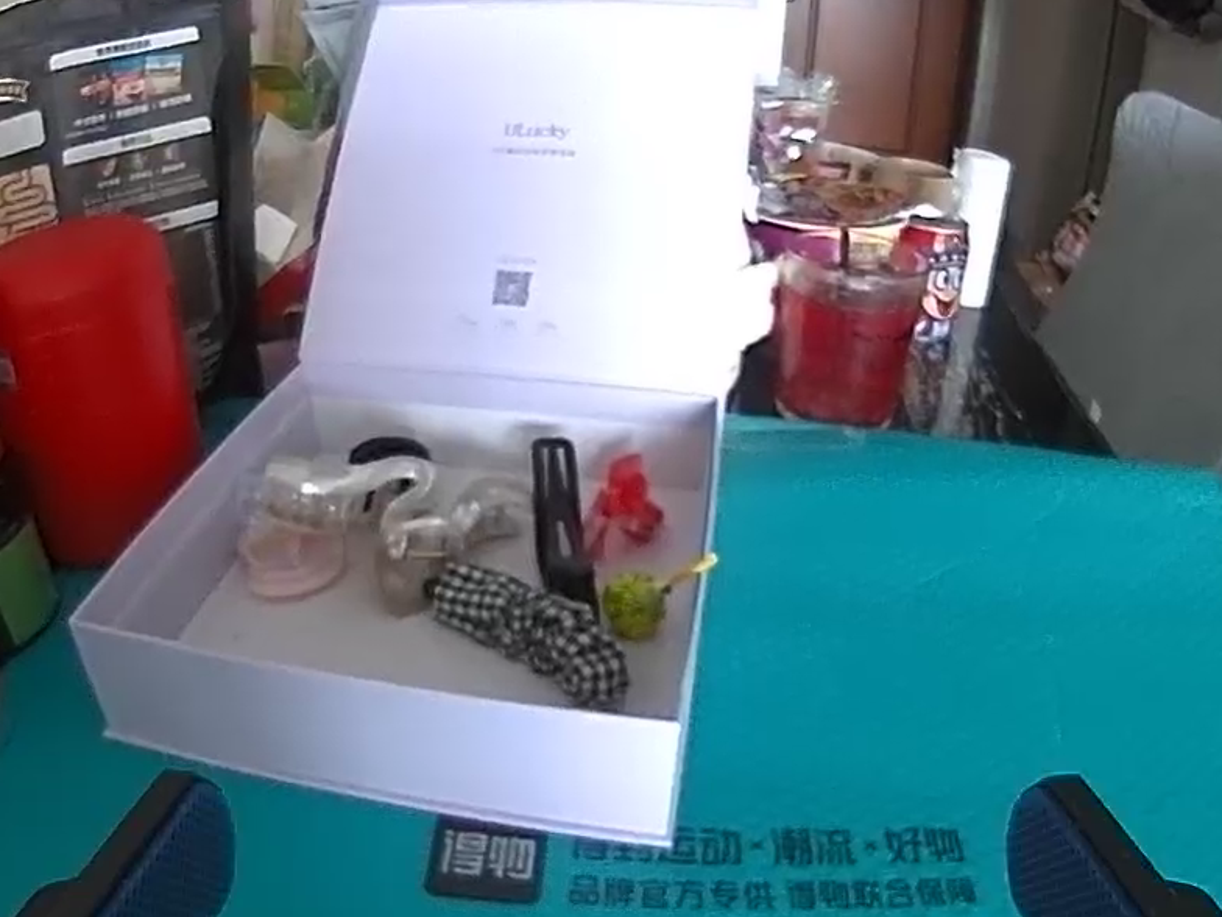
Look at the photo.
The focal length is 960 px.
need width of the red drink cup at pixel (837, 318)
Round it. -> roughly 8 centimetres
